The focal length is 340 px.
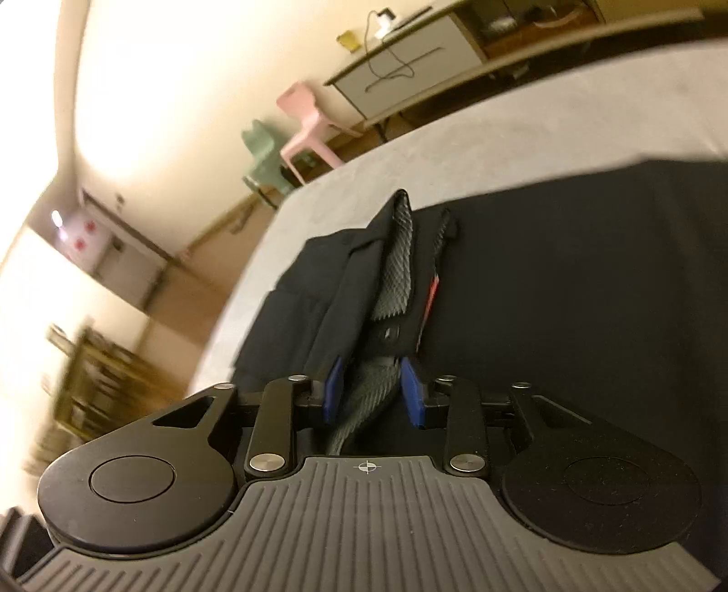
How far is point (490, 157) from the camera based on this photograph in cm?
21.8

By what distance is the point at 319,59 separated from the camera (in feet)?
4.775

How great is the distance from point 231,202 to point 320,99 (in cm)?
143.0

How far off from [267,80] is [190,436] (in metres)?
2.121

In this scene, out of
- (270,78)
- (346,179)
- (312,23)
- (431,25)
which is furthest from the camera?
(270,78)

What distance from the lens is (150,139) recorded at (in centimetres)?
214.3

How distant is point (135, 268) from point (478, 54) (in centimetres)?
466.6

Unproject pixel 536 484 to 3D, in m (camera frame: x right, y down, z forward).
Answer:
(0.030, 0.034, 0.051)

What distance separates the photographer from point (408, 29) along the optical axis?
3.082ft

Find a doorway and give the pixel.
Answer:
(113, 259)

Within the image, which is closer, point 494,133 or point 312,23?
point 494,133

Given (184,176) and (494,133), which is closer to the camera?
(494,133)

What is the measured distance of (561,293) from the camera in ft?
0.451

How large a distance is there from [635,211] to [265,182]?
7.345 feet

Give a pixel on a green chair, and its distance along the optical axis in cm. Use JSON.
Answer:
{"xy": [261, 154], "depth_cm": 205.4}

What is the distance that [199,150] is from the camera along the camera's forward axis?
222.4 cm

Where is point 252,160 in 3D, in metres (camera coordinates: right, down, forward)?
(-0.890, -1.021, 2.248)

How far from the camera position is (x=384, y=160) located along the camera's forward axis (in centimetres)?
32.3

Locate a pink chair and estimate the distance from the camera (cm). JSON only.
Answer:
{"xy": [305, 122], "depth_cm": 180.4}

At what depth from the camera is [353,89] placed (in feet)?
4.199
